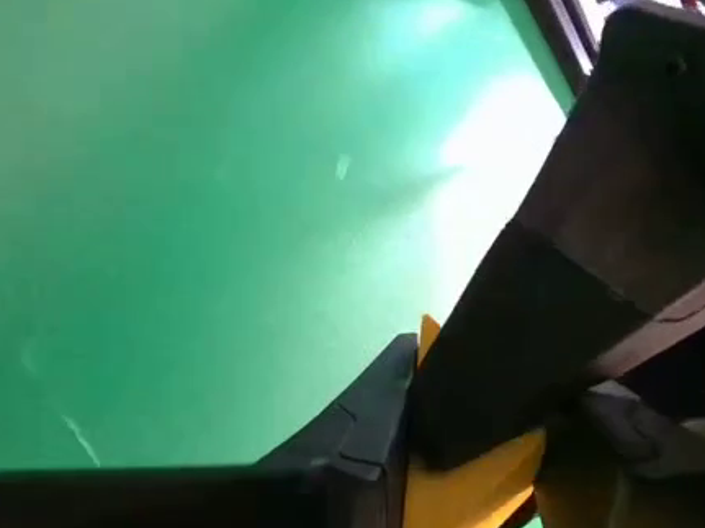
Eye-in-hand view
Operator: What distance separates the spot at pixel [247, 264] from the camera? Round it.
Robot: 18 cm
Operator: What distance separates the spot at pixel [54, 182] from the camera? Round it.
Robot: 14 cm
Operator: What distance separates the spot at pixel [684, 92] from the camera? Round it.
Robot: 7 cm
